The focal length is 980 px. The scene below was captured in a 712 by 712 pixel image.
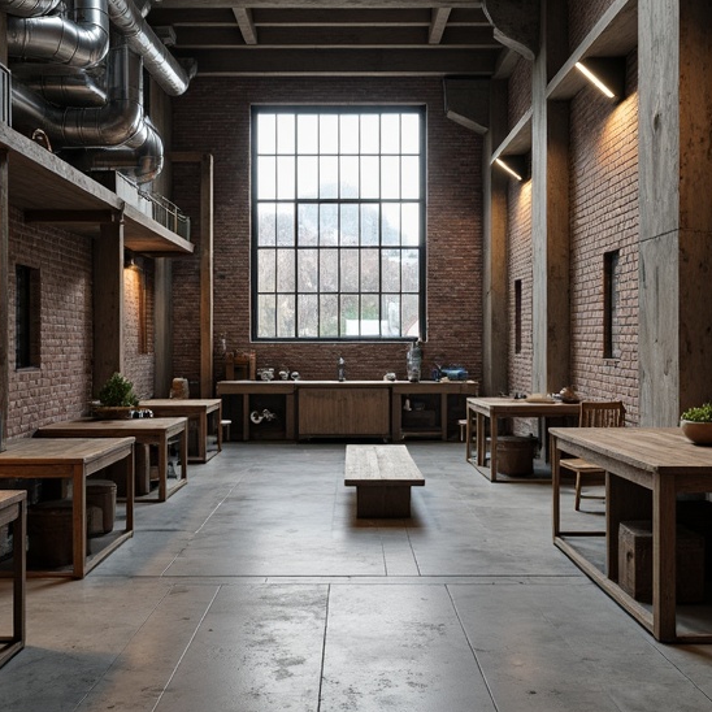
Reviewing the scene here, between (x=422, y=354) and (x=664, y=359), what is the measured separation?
871cm

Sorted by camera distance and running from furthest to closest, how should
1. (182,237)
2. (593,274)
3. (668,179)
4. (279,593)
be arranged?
(182,237)
(593,274)
(668,179)
(279,593)

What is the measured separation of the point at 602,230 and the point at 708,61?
352cm

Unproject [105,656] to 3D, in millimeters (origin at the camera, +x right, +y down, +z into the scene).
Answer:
(-1194, 1422, 4796)

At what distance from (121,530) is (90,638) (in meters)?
2.75

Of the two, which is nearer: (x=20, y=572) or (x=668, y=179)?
(x=20, y=572)

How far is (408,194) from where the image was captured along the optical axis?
16005 mm

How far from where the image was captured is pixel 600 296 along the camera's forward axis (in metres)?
10.4

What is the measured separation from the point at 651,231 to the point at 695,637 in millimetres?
3373

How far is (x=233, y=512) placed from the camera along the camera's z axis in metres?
8.62

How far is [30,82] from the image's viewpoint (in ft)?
29.1

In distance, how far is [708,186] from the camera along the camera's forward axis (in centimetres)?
691

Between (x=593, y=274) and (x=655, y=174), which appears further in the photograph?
(x=593, y=274)

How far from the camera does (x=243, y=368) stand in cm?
1545

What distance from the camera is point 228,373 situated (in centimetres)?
1524

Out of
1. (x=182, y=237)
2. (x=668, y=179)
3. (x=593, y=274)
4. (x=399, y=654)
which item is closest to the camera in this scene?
(x=399, y=654)

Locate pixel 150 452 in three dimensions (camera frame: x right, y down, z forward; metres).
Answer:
(-2.38, 1.10, 11.43)

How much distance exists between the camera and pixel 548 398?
10.8m

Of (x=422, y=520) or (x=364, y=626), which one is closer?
(x=364, y=626)

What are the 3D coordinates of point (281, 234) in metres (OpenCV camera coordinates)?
(-1.22, -1.99, 15.92)

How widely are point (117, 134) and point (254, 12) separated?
12.9 ft

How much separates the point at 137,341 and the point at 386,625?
9141 millimetres

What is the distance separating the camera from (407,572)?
254 inches
